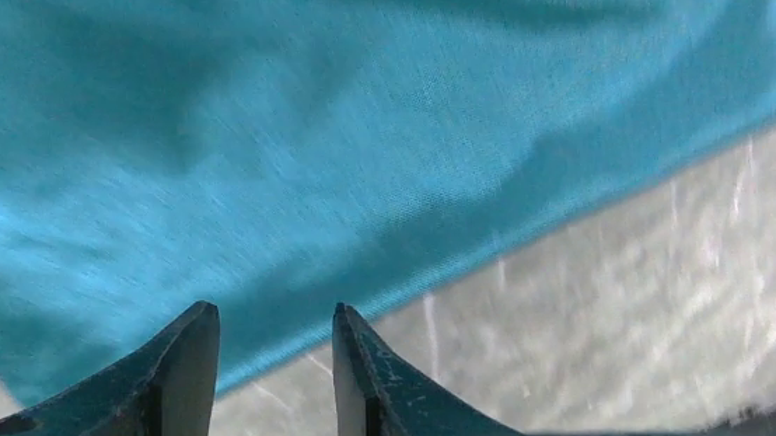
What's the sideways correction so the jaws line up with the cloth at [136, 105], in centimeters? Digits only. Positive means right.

-3.8

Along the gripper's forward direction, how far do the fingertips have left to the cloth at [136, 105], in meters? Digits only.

0.050

